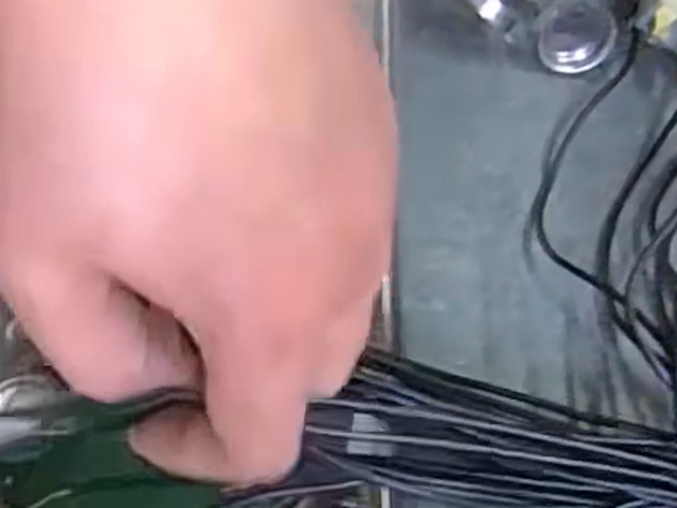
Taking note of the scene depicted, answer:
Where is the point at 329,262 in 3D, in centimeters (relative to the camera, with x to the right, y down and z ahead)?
(-0.2, 0.2, 17.0)

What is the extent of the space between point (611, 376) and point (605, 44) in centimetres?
13.2

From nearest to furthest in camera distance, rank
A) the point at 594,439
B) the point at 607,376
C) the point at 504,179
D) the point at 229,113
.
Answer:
the point at 229,113 < the point at 594,439 < the point at 607,376 < the point at 504,179

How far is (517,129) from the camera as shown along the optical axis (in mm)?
335

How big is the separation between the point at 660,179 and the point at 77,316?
0.230 meters

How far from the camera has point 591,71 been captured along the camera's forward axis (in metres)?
0.352

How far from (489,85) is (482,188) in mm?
50

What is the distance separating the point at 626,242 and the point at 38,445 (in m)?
0.206

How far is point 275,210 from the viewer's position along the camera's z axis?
161mm

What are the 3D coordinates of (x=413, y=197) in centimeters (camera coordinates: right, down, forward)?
(2.6, -1.9, 31.3)

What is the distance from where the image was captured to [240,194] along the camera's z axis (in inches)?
6.23

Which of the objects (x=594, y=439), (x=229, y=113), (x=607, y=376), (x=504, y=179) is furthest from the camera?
(x=504, y=179)

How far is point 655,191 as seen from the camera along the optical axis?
325 millimetres

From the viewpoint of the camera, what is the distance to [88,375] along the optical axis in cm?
18.4

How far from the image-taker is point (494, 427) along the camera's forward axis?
266 mm

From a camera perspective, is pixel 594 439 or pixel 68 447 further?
pixel 68 447

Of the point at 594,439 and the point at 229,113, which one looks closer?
the point at 229,113

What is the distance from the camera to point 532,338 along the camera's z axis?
0.966ft

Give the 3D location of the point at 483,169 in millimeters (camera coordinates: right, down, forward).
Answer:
(51, -30, 323)

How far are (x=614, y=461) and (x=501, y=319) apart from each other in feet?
0.194

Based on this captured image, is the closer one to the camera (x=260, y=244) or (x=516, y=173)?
(x=260, y=244)

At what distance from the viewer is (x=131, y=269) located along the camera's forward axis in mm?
163

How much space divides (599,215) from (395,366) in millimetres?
101
